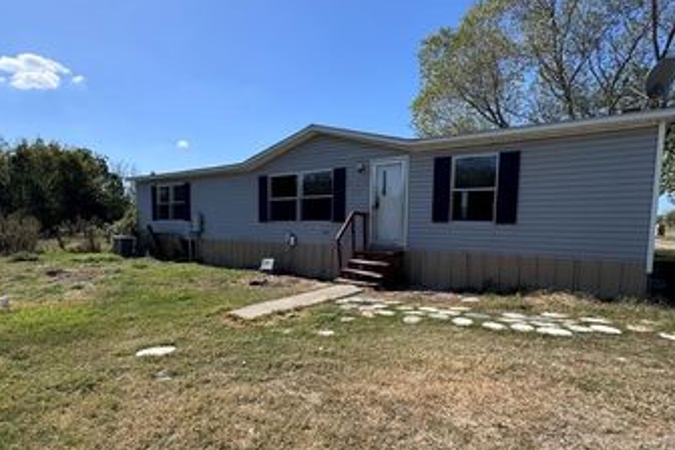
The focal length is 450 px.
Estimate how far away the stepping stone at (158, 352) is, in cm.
418.4
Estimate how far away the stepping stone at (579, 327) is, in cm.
509.0
